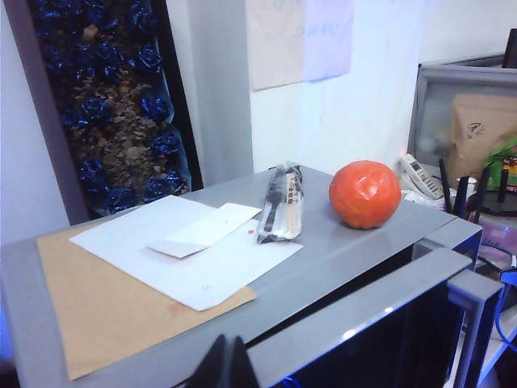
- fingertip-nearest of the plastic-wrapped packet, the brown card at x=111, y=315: brown card
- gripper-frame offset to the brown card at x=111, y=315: 112 mm to the left, 143 mm down, 141 mm forward
